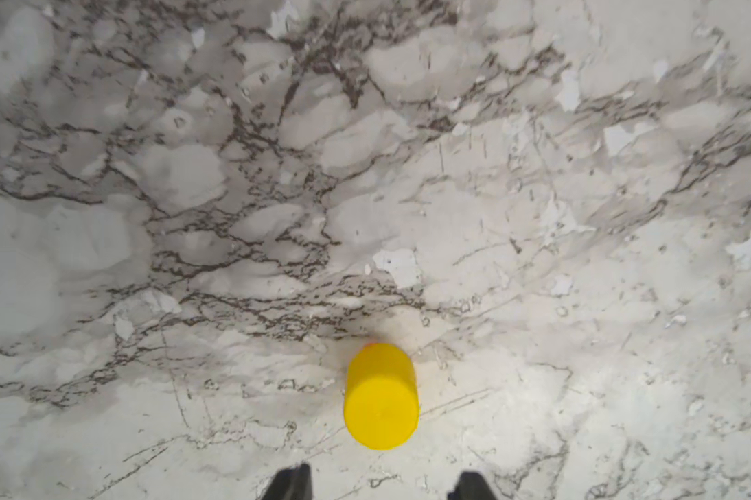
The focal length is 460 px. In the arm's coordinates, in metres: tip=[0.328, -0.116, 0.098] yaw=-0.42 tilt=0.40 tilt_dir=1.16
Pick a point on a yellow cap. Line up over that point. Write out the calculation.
Yellow cap: at (383, 409)
Where the gripper would land: (375, 381)
Gap right in the picture ≈ 0.003 m
Gap up in the picture ≈ -0.010 m
Picture right, in the arm's axes = (cos(yaw), sin(yaw)) = (cos(-0.42), sin(-0.42)) = (0.913, -0.408)
Picture up, in the arm's axes = (-sin(yaw), cos(yaw)) = (0.408, 0.913)
Move = gap right × picture right + gap up × picture up = 0.003 × (0.913, -0.408) + (-0.010) × (0.408, 0.913) = (-0.001, -0.010) m
Target = tip + move = (0.328, -0.116) + (-0.001, -0.010) = (0.327, -0.126) m
Distance to move = √((-0.001)² + (-0.010)²) = 0.010 m
Lined up to begin with (within 0.02 m)? 0.010 < 0.02, so yes
